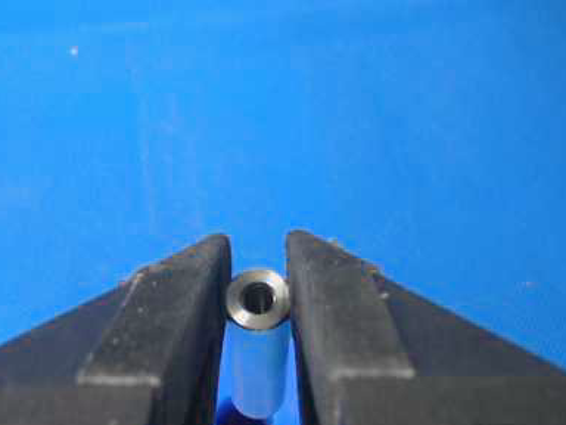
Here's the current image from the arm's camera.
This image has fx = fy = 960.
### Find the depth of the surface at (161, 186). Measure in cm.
Roughly 30.4 centimetres

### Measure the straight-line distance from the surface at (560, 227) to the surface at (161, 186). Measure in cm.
Roughly 12.7 centimetres

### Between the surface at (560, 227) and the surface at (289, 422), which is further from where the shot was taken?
The surface at (560, 227)

